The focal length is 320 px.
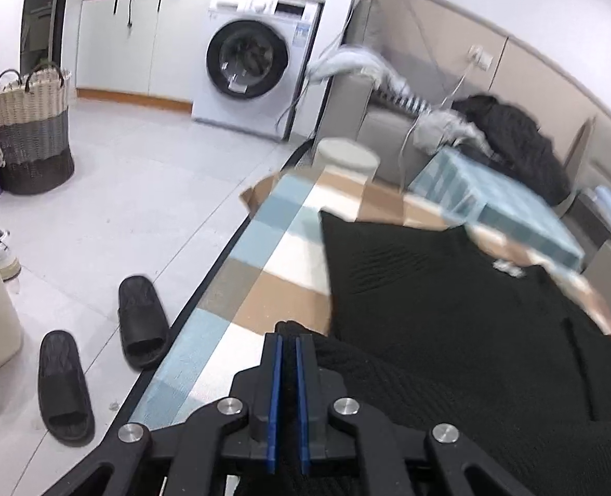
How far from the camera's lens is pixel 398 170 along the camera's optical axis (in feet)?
5.70

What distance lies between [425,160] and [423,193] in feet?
0.77

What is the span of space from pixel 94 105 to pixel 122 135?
2.900 feet

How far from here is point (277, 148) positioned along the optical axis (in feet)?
6.59

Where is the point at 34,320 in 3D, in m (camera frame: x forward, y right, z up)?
(0.663, -0.786, -0.203)

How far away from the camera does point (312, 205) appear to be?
436mm

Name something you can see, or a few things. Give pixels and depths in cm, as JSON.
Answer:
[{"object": "washing machine", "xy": [250, 64], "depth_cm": 180.3}, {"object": "checked table", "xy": [255, 277], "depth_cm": 30.2}, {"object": "black knit garment", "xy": [453, 329], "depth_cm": 28.9}, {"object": "woven basket", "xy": [32, 132], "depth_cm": 84.8}]

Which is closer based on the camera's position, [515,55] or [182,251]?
[182,251]

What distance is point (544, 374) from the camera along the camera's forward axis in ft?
0.86

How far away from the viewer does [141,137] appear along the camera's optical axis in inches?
67.55

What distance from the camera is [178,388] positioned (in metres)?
0.20

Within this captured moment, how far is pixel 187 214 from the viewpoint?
1251 mm

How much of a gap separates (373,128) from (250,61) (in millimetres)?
912

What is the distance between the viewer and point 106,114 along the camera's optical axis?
1.93 m

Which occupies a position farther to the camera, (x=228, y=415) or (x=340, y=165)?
(x=340, y=165)

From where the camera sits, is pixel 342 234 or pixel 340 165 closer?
pixel 342 234

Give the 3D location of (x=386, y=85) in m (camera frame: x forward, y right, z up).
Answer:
(1.717, 0.497, 0.985)

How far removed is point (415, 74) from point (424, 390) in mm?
2586
